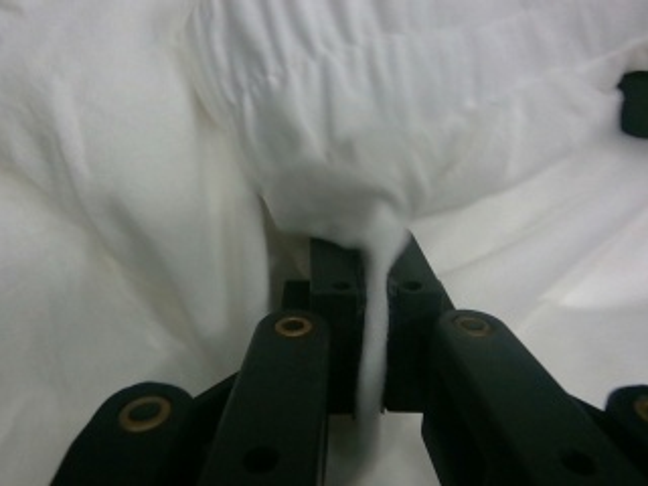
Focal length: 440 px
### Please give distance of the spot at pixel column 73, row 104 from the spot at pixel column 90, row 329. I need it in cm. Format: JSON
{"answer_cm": 5.2}

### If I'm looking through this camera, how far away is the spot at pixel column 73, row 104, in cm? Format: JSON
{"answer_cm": 10.0}

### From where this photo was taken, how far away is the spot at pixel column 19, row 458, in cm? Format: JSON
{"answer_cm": 8.2}

